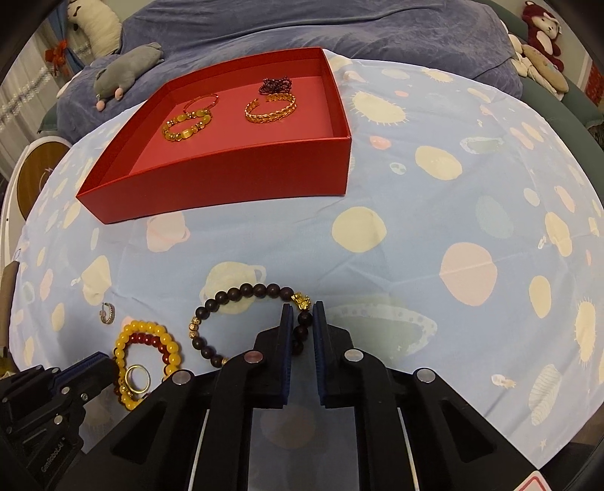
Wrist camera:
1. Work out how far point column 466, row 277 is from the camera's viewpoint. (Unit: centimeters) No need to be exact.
In this image, the depth of point column 466, row 277 is roughly 12 centimeters.
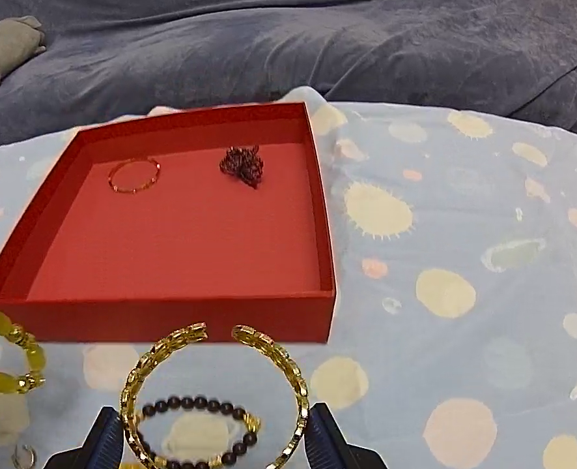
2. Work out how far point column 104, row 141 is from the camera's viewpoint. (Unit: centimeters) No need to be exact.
In this image, the depth of point column 104, row 141 is roughly 40 centimeters.
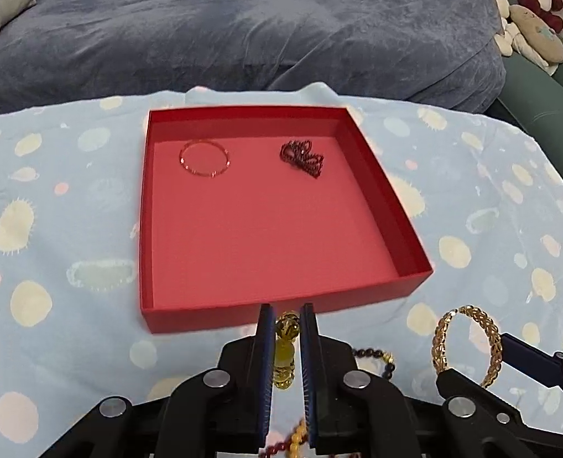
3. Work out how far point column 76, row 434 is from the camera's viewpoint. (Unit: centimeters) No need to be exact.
In this image, the depth of point column 76, row 434 is roughly 5 centimeters.
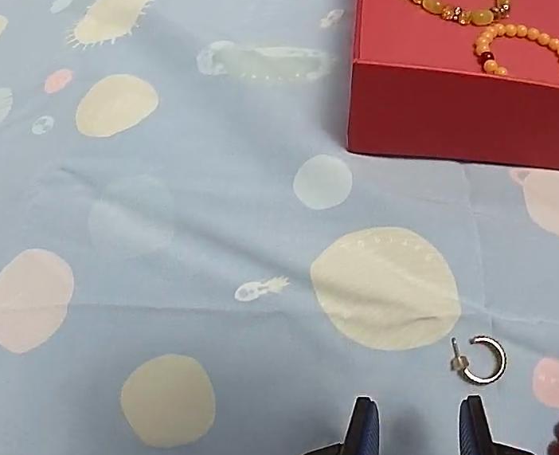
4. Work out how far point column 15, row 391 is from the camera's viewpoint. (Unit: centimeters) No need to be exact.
In this image, the depth of point column 15, row 391 is roughly 17 centimeters.
